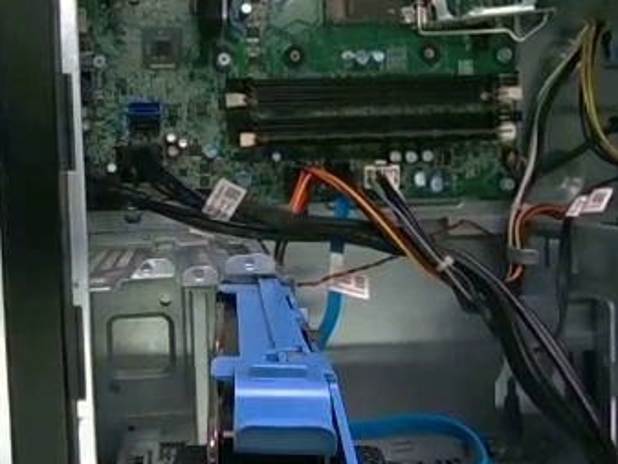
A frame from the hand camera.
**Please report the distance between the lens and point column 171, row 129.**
Approximately 38.3 cm

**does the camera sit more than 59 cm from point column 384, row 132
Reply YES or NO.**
NO

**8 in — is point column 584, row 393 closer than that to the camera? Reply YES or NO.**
NO

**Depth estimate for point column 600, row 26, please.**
Approximately 41.4 cm

